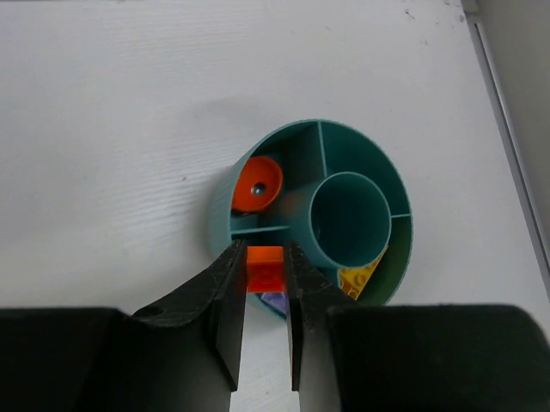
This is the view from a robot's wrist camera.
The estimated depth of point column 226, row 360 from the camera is 0.079 m.
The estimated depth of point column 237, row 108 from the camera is 0.317 m.
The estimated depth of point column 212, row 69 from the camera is 0.311 m.
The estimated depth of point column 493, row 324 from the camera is 0.033 m.
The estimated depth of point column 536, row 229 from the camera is 0.505 m.
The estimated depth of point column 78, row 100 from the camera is 0.265 m.
